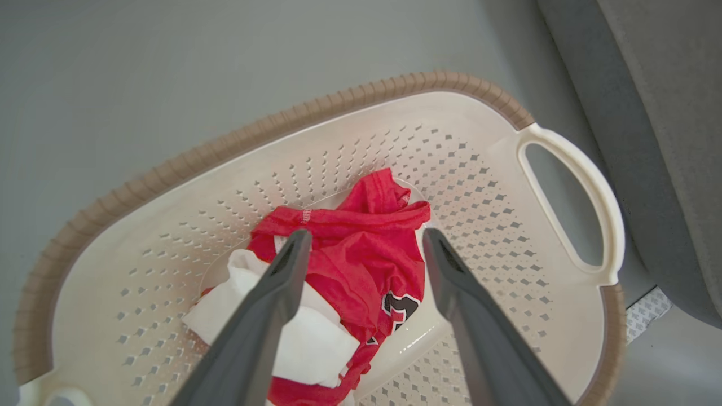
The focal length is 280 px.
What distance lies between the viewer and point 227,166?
155 mm

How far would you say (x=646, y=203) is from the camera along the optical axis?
0.965 ft

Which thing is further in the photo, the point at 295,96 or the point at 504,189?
the point at 295,96

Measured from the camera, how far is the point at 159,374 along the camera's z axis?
0.582 feet

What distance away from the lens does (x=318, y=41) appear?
322 millimetres

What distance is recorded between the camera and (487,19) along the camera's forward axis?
38.9 cm

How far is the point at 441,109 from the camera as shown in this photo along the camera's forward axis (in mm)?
195

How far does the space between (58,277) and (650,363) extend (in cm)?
63.4

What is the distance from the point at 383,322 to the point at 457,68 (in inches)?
13.11

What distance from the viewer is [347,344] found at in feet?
0.66

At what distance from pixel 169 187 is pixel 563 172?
45.2cm

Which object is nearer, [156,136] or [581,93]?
[156,136]

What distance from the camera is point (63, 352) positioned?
0.391 ft

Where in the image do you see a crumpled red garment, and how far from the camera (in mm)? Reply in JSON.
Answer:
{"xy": [361, 259], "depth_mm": 223}

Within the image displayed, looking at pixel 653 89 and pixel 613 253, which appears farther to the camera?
pixel 653 89

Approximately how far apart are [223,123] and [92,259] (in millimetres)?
193

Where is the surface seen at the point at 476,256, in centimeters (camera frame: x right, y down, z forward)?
(10.7, 3.9, 25.6)

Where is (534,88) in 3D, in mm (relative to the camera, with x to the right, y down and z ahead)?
(248, -181, 386)
